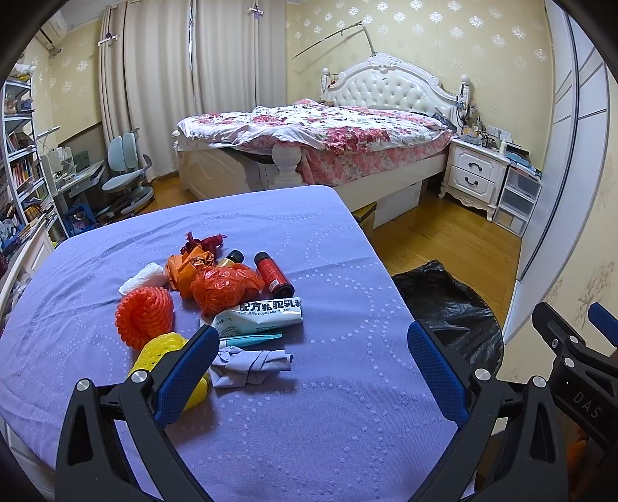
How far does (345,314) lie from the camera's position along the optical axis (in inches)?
8.84

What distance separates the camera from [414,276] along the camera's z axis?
0.445 m

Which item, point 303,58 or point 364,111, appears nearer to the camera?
point 364,111

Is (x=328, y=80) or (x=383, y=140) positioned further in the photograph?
(x=328, y=80)

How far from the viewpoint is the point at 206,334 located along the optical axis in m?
0.100

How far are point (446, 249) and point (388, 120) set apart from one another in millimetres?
909

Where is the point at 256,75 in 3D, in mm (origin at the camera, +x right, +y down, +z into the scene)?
(-715, -2434, 2372)

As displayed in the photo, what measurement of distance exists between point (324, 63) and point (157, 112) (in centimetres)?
221.2

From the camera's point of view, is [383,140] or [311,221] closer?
[311,221]

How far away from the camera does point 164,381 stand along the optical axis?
64 millimetres

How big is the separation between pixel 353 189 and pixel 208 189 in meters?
1.035

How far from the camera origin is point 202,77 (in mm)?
1964

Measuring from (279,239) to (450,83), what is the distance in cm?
245.3

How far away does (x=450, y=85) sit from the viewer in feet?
4.927

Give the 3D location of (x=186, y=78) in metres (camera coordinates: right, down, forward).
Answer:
(-1.433, -2.089, 1.851)

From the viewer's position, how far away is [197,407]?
0.495ft

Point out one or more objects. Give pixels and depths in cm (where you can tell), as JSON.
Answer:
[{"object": "red bottle", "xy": [272, 273], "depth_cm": 24.2}, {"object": "desk chair", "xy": [126, 170], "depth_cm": 175.3}, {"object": "crumpled purple tissue", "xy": [247, 363], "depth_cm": 16.5}, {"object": "purple-covered table", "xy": [301, 425], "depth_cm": 14.4}, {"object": "yellow foam net", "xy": [160, 350]}, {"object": "orange foam net", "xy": [144, 312]}]

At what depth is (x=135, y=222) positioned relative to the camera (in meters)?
0.407
